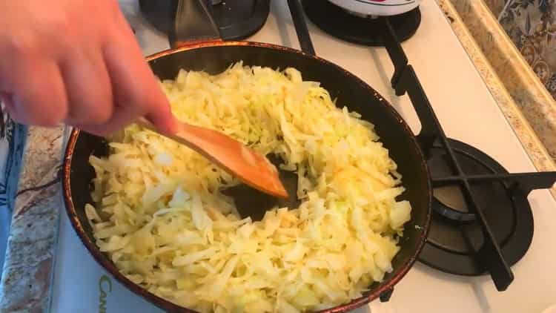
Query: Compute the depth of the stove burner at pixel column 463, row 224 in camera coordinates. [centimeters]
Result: 62.4 cm
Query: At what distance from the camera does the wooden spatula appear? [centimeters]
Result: 59.2 cm
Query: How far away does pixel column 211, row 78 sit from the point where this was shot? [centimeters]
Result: 67.4 cm
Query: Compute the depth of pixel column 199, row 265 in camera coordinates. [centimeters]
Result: 55.7 cm
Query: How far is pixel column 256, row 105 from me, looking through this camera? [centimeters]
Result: 66.7 cm
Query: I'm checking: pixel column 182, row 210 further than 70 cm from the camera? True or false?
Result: False
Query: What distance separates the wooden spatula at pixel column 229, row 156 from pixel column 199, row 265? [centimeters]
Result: 8.3 cm
